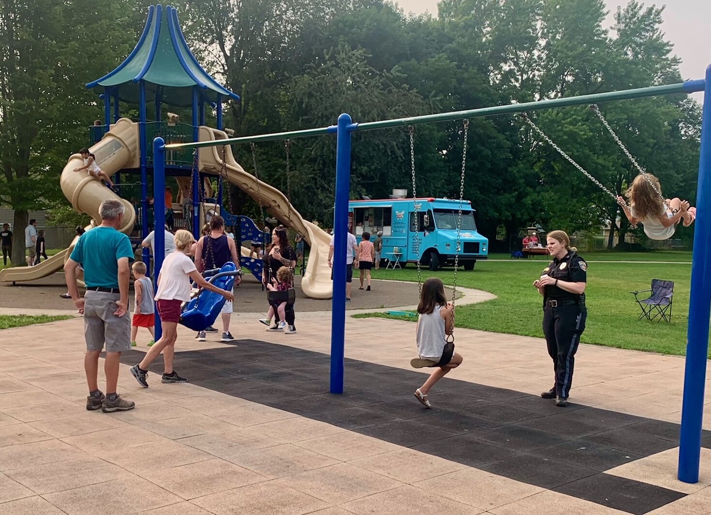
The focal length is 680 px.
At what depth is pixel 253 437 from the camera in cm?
557

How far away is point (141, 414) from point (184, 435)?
2.80ft

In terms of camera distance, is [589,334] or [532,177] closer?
[589,334]

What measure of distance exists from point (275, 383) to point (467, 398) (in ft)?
7.04

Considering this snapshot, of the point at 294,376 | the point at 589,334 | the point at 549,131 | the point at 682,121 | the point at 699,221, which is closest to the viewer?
the point at 699,221

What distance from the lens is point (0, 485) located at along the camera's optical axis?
4383 mm

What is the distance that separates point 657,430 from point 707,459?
764mm

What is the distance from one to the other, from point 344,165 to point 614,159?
44418 millimetres

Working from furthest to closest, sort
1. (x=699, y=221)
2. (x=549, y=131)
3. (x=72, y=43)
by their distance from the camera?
(x=549, y=131)
(x=72, y=43)
(x=699, y=221)

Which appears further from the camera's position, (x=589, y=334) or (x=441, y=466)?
(x=589, y=334)

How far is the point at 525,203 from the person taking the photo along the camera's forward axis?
47.3 metres

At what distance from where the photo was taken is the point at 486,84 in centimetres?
4716

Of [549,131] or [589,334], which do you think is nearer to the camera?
[589,334]

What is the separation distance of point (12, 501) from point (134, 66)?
1749 centimetres

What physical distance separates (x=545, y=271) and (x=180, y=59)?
15.4 metres

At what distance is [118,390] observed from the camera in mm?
7129

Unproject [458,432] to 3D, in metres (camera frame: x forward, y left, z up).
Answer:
(5.83, -0.89, -1.51)

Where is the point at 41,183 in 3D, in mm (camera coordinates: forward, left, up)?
(25609, 11855, 2806)

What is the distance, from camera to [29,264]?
84.3ft

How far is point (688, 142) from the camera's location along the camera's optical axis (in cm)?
5712

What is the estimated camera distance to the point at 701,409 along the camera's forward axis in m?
4.77

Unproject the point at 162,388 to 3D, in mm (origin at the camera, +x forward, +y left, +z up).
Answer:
(7289, 2079, -1413)

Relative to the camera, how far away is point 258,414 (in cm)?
629
